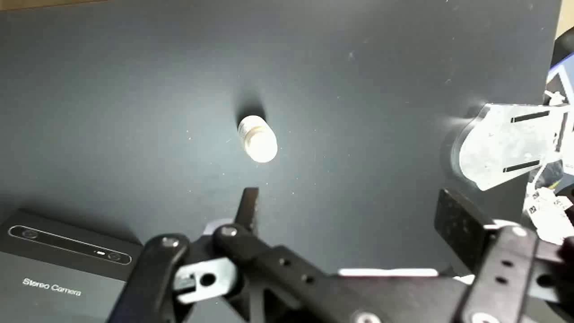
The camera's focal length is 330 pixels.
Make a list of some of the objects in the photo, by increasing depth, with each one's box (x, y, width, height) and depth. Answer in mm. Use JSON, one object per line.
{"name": "white pill bottle", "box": [238, 115, 40, 48], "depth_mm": 461}
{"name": "white paper tag", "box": [523, 188, 51, 56], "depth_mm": 950}

